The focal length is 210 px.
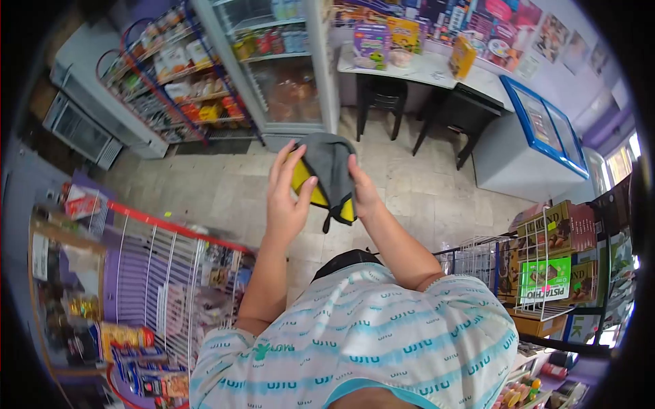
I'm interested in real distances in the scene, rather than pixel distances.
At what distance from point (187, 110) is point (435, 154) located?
2119mm

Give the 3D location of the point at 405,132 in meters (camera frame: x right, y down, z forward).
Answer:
(0.721, -0.692, 1.715)

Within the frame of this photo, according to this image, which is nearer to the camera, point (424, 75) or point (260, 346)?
point (260, 346)

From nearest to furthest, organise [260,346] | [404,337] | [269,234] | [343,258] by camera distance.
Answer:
1. [404,337]
2. [260,346]
3. [269,234]
4. [343,258]

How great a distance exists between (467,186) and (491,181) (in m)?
0.28

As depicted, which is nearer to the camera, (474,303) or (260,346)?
(474,303)

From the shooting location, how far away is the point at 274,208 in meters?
0.30

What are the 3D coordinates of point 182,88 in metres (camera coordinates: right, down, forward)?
(-1.043, -0.874, 1.073)

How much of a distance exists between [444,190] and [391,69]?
1047 mm

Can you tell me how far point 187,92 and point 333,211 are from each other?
1.54 m

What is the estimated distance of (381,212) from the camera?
0.37 meters

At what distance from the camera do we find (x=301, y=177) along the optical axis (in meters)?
0.35

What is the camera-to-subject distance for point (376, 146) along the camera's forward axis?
170.3 centimetres

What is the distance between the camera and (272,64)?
1.01 m

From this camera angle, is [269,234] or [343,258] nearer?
[269,234]

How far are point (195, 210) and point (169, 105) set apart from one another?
981 mm

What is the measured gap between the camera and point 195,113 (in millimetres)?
1339

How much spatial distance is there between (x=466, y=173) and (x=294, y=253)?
5.220 feet

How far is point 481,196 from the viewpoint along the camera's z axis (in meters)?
1.44

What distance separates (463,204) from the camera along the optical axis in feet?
4.77

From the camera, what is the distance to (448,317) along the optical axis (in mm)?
179

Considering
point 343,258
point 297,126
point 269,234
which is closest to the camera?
point 269,234

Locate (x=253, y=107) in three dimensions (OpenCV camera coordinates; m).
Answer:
(-0.492, -0.690, 1.258)
